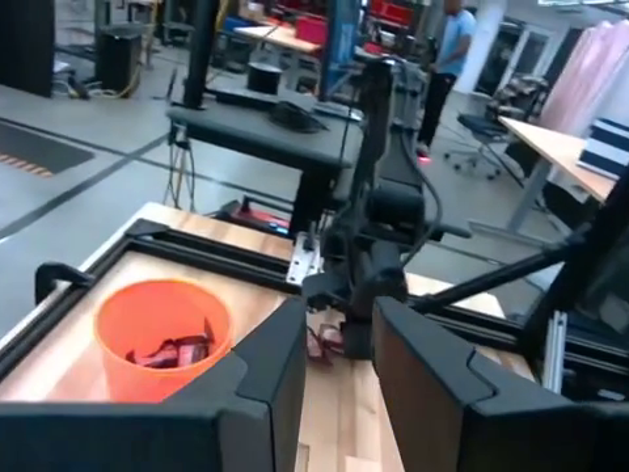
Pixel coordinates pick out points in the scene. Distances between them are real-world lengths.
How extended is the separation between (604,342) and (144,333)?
32.90 inches

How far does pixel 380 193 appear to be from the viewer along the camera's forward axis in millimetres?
494

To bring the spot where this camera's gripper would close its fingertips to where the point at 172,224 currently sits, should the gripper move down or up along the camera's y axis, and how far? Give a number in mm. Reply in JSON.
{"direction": "up", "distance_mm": 42}

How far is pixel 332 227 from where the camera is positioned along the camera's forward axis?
2.206ft

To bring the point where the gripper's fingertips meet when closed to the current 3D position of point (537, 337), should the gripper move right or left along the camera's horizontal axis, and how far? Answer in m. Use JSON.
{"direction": "right", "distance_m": 0.375}

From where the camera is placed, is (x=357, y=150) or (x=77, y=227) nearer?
(x=357, y=150)

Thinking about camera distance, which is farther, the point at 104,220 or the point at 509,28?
the point at 509,28

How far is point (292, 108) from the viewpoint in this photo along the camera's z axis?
1142 mm

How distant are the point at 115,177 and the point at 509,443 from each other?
3081mm

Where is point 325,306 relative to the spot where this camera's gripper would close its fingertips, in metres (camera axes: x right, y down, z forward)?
(0.007, 0.073, 0.453)

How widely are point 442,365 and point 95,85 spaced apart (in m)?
4.749

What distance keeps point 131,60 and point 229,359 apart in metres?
4.700

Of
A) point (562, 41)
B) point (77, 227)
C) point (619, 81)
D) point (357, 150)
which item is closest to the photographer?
point (357, 150)

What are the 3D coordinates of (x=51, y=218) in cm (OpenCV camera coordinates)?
(-140.9, -9.5, 221.9)

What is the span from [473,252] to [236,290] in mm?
2735

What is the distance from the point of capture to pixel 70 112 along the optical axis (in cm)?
356.9

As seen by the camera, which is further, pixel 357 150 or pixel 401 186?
pixel 357 150

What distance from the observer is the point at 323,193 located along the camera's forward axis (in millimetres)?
1039

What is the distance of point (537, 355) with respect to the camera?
2.407 feet

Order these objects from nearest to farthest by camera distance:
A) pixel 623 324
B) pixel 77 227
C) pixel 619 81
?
pixel 623 324 → pixel 77 227 → pixel 619 81

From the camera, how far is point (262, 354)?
0.073 metres

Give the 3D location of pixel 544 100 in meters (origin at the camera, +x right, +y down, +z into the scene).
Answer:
(2.394, -1.414, 4.476)

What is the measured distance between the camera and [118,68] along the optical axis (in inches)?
159.52

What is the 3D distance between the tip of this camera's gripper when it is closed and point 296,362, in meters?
0.030

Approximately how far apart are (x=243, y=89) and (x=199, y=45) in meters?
0.334

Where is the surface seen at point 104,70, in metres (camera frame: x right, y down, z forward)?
(-2.043, -1.607, 4.044)

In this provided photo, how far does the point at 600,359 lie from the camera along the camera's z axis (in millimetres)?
789
